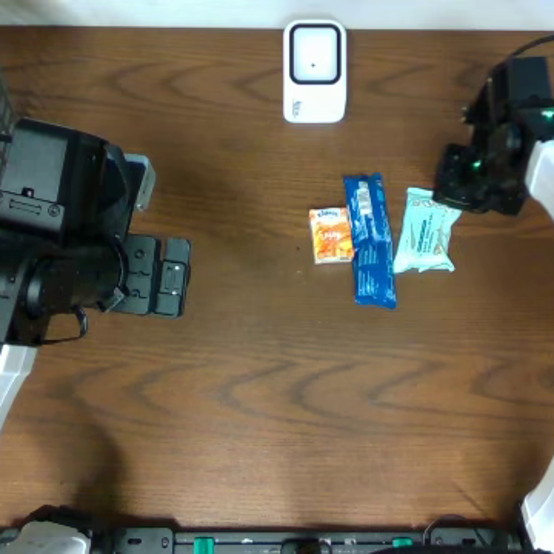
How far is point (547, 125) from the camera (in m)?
0.64
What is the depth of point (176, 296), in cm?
57.8
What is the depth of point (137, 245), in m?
0.56
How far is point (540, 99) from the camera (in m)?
0.70
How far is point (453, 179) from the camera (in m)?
0.81
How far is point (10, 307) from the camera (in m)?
0.39
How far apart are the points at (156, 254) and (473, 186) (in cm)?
40.5
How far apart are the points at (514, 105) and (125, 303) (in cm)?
43.2
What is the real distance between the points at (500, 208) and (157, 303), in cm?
44.6
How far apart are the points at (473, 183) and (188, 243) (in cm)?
37.1
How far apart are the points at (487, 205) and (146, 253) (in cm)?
43.9
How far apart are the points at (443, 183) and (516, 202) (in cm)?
9.3
